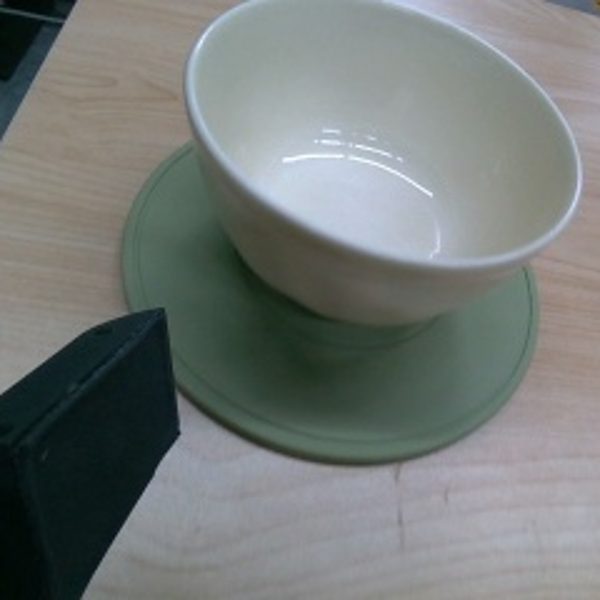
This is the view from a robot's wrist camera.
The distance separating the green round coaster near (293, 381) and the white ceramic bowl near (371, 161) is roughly 10 centimetres.
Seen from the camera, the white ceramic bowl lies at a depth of 22 centimetres.
